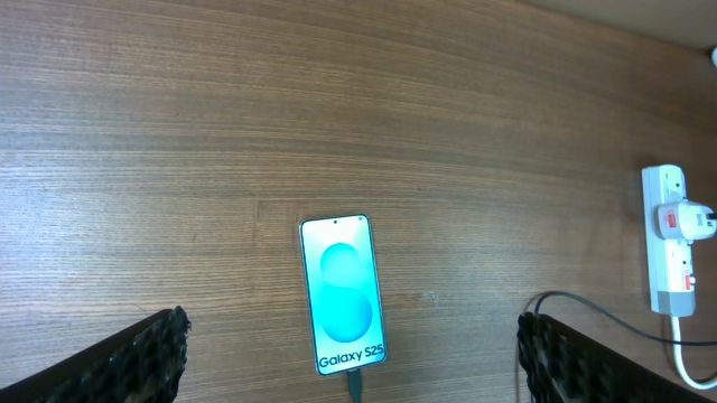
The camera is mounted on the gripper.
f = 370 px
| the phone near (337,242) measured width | 6.8 cm. |
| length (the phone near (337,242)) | 14.3 cm. |
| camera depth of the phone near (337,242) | 34.8 cm. |
